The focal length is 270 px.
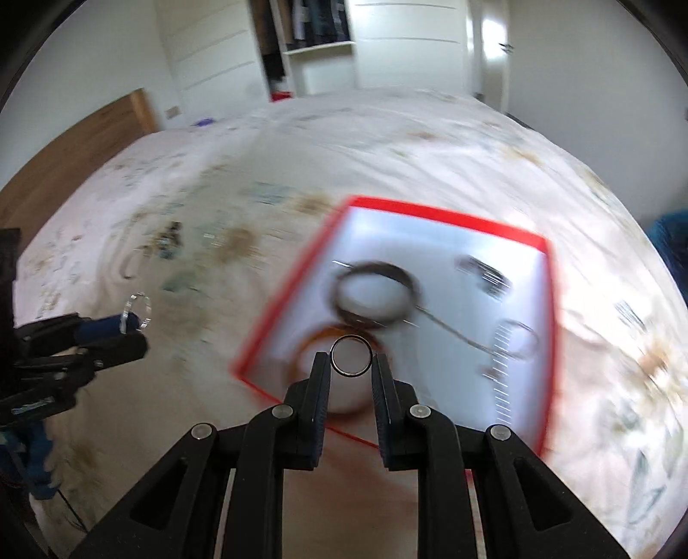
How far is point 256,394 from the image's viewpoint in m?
0.187

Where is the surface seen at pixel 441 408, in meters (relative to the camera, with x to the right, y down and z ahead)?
(0.063, 0.080, 0.164)

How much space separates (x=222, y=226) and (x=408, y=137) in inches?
13.80

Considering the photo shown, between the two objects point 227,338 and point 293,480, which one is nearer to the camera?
point 293,480

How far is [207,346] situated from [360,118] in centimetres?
61.1

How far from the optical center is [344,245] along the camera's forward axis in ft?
0.883

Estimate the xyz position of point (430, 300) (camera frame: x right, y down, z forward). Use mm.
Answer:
(68, 6, 219)

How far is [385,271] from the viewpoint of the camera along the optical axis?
24.1 cm

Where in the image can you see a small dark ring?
(351, 356)

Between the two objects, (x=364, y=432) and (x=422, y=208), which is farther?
(x=422, y=208)

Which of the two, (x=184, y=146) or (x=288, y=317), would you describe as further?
(x=184, y=146)

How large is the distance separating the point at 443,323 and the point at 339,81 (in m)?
2.495

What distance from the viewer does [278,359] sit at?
20.2cm

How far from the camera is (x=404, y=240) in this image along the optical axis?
265 millimetres

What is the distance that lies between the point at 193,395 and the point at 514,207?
390mm

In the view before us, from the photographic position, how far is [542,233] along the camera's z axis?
22.9 centimetres

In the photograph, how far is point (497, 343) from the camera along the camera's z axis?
18.5cm

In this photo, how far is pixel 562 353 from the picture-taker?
0.538 ft

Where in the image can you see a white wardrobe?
[327,47]
